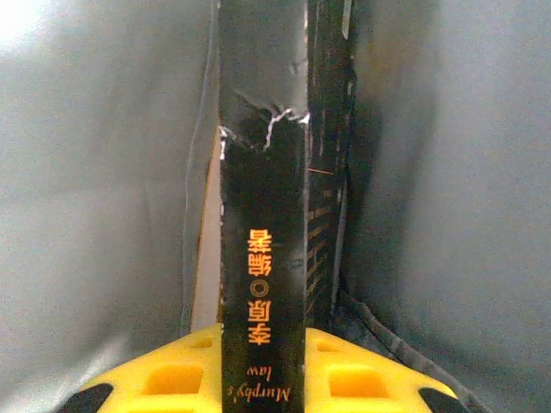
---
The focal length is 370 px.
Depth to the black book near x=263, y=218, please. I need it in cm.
5.4
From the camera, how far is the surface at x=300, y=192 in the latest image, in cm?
5.5
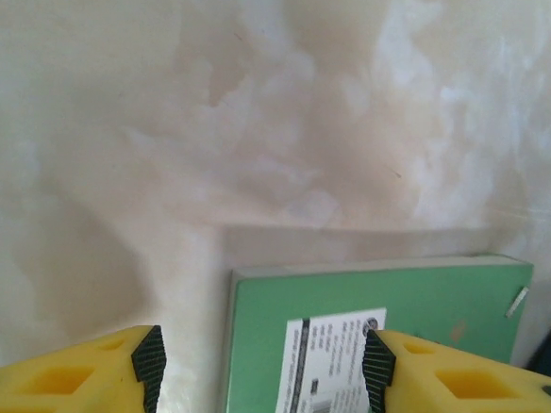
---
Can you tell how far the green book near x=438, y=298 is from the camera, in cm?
14.2
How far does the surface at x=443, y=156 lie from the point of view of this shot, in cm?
15.3
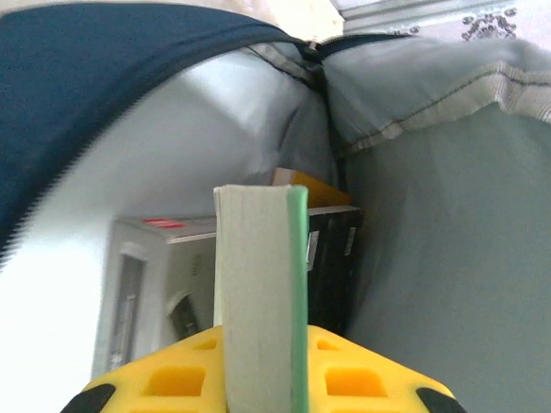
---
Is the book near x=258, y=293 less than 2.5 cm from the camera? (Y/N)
N
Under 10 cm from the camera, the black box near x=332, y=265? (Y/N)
N
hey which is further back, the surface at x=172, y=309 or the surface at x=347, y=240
surface at x=347, y=240
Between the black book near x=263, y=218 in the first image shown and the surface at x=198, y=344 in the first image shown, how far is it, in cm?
4.0
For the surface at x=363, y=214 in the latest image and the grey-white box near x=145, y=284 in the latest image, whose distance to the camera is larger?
surface at x=363, y=214 in the latest image
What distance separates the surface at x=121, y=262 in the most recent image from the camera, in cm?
15.6
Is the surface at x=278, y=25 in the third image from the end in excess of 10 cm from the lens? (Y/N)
N
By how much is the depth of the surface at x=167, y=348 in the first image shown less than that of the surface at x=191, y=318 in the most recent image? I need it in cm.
8.3
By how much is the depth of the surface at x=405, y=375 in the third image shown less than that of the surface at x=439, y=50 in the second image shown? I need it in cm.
7.2
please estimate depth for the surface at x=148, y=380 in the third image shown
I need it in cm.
6.6
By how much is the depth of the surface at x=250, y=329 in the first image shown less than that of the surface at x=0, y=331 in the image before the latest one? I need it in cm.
2.8
